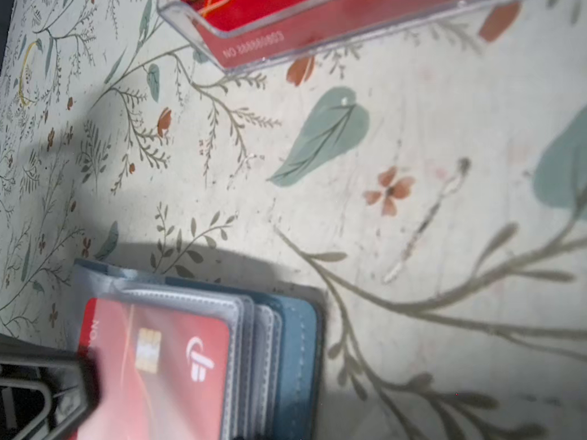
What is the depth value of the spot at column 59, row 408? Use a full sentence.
The estimated depth of the spot at column 59, row 408 from the camera is 4.3 in.
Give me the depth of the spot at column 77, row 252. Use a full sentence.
From the viewpoint of this photo, the spot at column 77, row 252 is 8.2 in away.
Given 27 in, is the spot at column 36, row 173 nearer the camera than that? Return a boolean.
true
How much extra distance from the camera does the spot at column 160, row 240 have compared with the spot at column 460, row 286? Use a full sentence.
The spot at column 160, row 240 is farther from the camera than the spot at column 460, row 286 by 3.0 in.
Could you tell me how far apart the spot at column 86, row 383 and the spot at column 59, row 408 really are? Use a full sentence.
The segment joining the spot at column 86, row 383 and the spot at column 59, row 408 has a length of 0.4 in.
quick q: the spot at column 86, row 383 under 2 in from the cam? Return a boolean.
false
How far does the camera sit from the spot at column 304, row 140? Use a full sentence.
The camera's distance to the spot at column 304, row 140 comes out to 4.4 in.
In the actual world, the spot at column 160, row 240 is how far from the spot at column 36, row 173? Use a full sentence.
The real-world distance between the spot at column 160, row 240 and the spot at column 36, row 173 is approximately 8.4 in.
